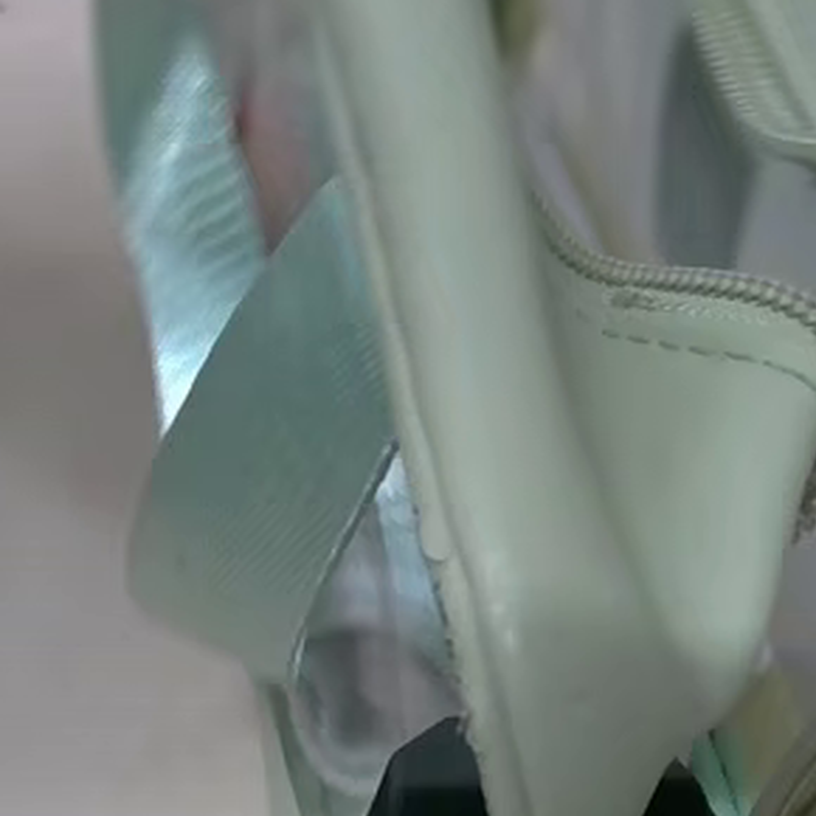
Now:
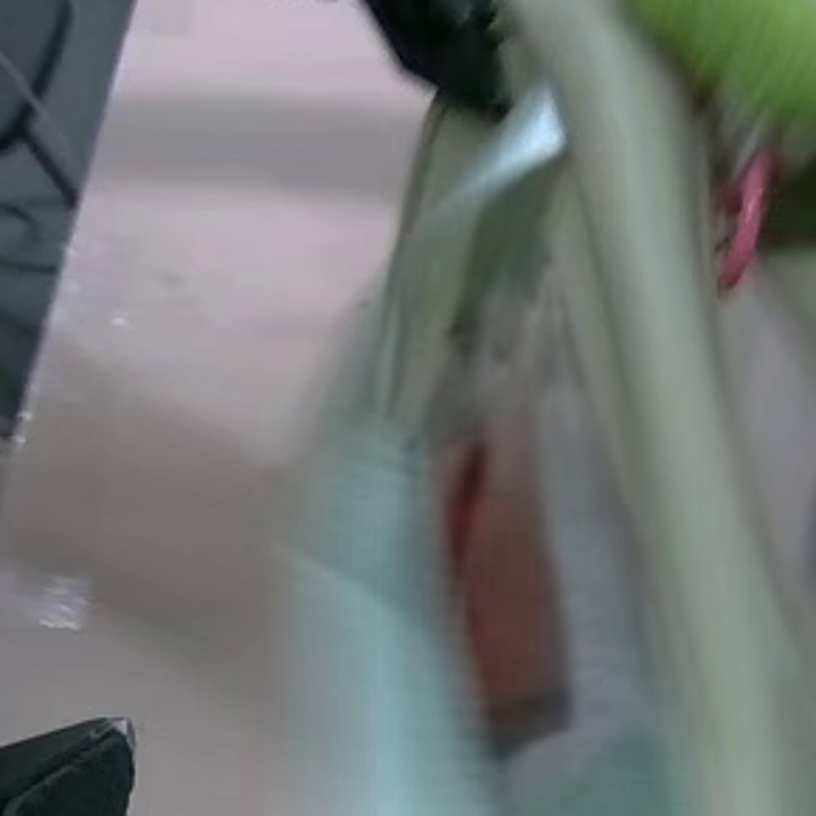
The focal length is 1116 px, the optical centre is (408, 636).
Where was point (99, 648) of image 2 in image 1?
out of view
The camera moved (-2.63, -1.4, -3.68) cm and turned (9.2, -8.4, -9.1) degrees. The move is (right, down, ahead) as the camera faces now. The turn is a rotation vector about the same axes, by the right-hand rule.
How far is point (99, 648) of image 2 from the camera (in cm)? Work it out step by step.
Match in image 1: out of view, so can't triangulate
Depth: about 28.5 cm
